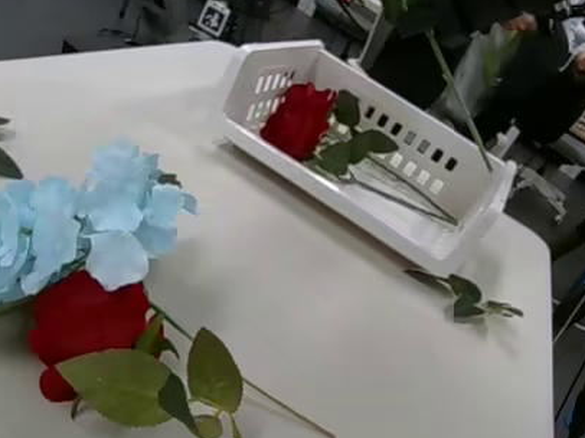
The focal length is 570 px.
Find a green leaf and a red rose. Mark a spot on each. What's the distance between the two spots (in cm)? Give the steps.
Green leaf: at (211, 368), depth ≈ 34.8 cm
Red rose: at (300, 121), depth ≈ 70.2 cm
Gap in the image plane ≈ 25.8 cm
Depth gap = 70.2 - 34.8 = 35.4 cm
Straight-line distance = √(gap in the image plane² + depth gap²) = √(25.8² + 35.4²) = 43.8 cm
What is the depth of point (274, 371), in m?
0.454
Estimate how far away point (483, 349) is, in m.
0.626
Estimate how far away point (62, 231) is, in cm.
32.4
